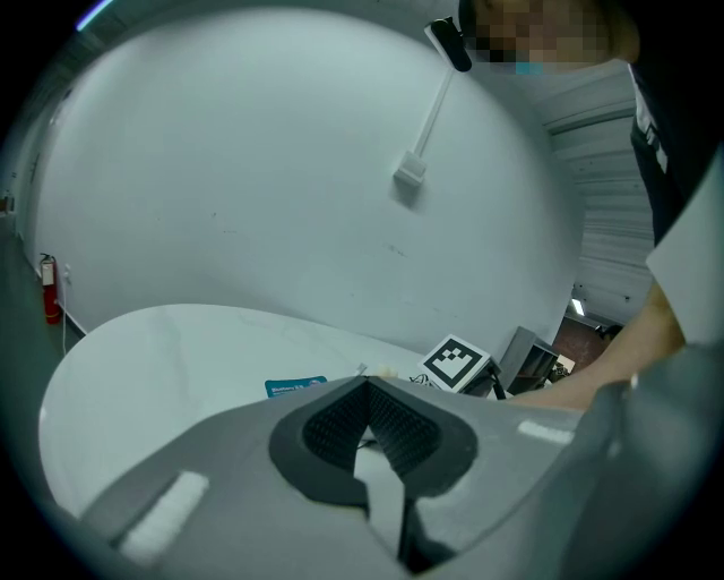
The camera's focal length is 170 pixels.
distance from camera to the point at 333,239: 19.5 inches
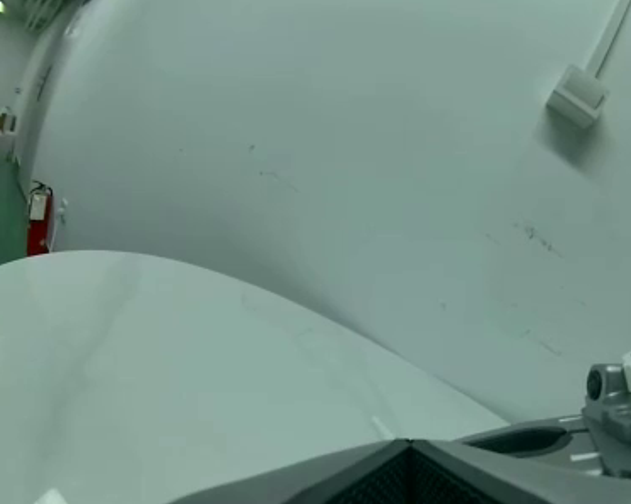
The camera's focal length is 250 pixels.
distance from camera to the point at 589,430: 2.2 inches
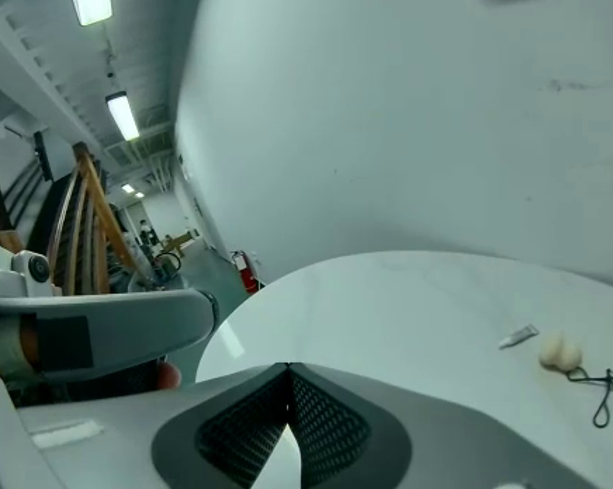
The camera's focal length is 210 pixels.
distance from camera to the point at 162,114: 94.5 inches
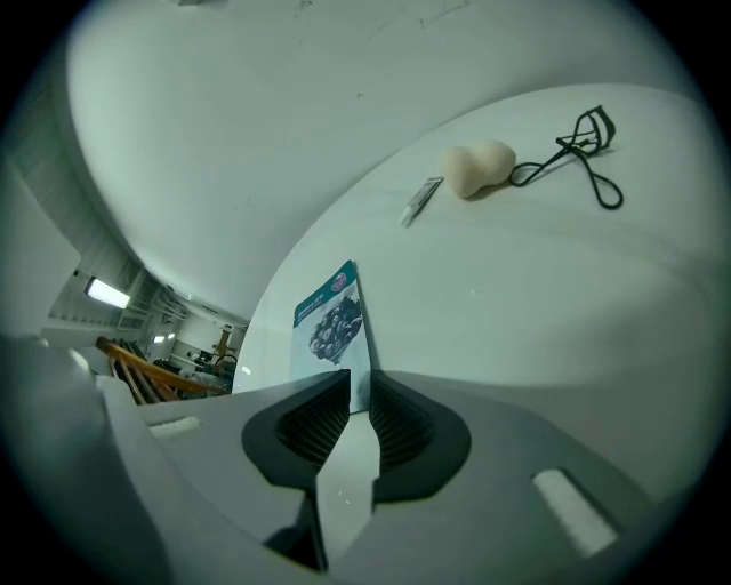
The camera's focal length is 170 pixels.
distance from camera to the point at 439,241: 4.9 inches
